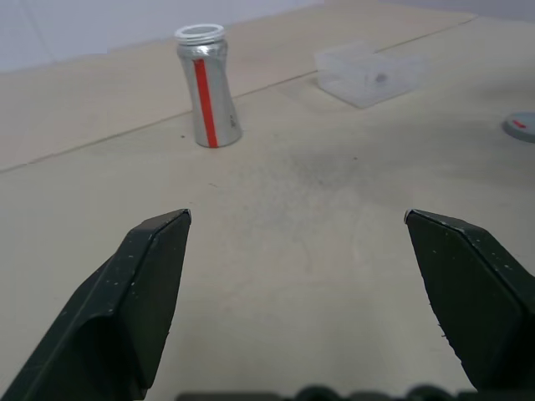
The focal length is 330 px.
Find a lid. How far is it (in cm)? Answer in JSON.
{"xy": [203, 33], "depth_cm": 28.5}
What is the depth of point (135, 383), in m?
0.067
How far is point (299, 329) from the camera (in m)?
0.176
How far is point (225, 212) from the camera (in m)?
0.260
